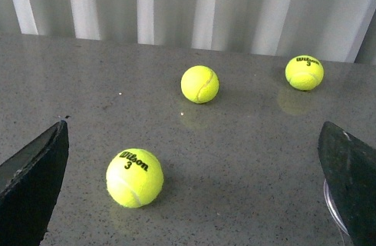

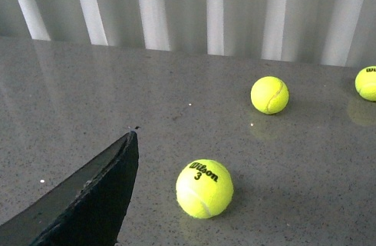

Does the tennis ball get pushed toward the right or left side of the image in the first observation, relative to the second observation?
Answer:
left
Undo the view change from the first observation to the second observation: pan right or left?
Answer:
right
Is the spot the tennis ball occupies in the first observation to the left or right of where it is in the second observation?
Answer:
left
